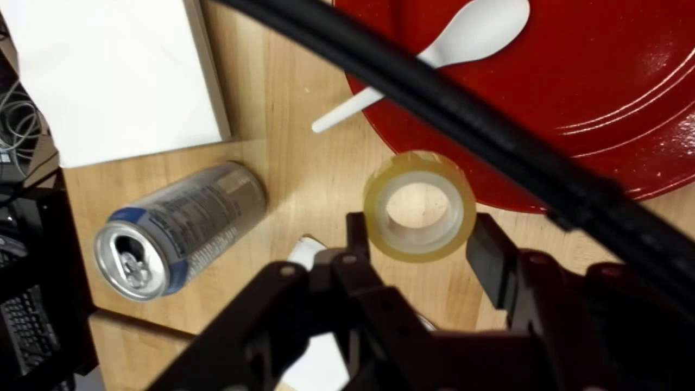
The silver can measures 6.3 centimetres across.
The overall length of the silver can works out to 13.2 centimetres.
